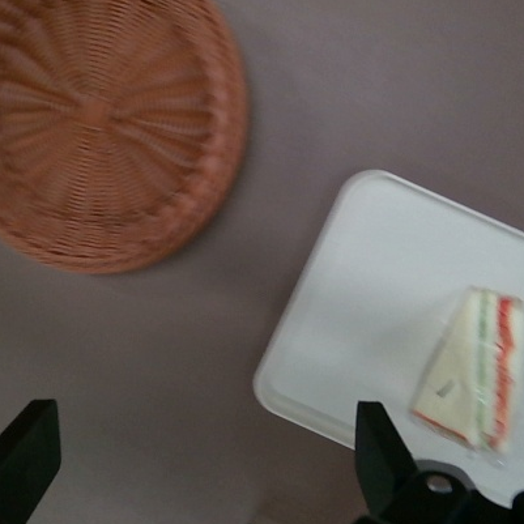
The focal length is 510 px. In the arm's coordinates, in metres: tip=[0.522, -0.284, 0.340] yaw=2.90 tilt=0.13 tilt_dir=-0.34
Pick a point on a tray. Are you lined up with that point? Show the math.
Tray: pixel (375, 278)
Spot straight below the gripper: (281, 245)
Gap right in the picture ≈ 0.091 m
Gap up in the picture ≈ -0.031 m
Picture right, in the arm's axes = (cos(yaw), sin(yaw)) = (cos(2.90), sin(2.90)) = (-0.971, 0.239)
Picture up, in the arm's axes = (-sin(yaw), cos(yaw)) = (-0.239, -0.971)
Move = gap right × picture right + gap up × picture up = 0.091 × (-0.971, 0.239) + (-0.031) × (-0.239, -0.971) = (-0.081, 0.052) m
Target = tip + move = (0.522, -0.284) + (-0.081, 0.052) = (0.441, -0.232) m
Distance to move = √((-0.081)² + 0.052²) = 0.096 m
Lined up (within 0.02 m)? 0.096 ≥ 0.02, so no
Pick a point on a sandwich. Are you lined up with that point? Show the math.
Sandwich: pixel (471, 367)
Spot straight below the gripper: (281, 245)
Gap right in the picture ≈ 0.184 m
Gap up in the picture ≈ -0.118 m
Picture right, in the arm's axes = (cos(yaw), sin(yaw)) = (cos(2.90), sin(2.90)) = (-0.971, 0.239)
Picture up, in the arm's axes = (-sin(yaw), cos(yaw)) = (-0.239, -0.971)
Move = gap right × picture right + gap up × picture up = 0.184 × (-0.971, 0.239) + (-0.118) × (-0.239, -0.971) = (-0.150, 0.159) m
Target = tip + move = (0.522, -0.284) + (-0.150, 0.159) = (0.372, -0.125) m
Distance to move = √((-0.150)² + 0.159²) = 0.219 m
Lined up (within 0.02 m)? 0.219 ≥ 0.02, so no
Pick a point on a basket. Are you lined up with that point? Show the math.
Basket: pixel (90, 102)
Spot straight below the gripper: (281, 245)
Gap right in the picture ≈ -0.180 m
Gap up in the picture ≈ 0.139 m
Picture right, in the arm's axes = (cos(yaw), sin(yaw)) = (cos(2.90), sin(2.90)) = (-0.971, 0.239)
Picture up, in the arm's axes = (-sin(yaw), cos(yaw)) = (-0.239, -0.971)
Move = gap right × picture right + gap up × picture up = -0.180 × (-0.971, 0.239) + 0.139 × (-0.239, -0.971) = (0.142, -0.178) m
Target = tip + move = (0.522, -0.284) + (0.142, -0.178) = (0.664, -0.462) m
Distance to move = √(0.142² + (-0.178)²) = 0.228 m
Lined up (within 0.02 m)? 0.228 ≥ 0.02, so no
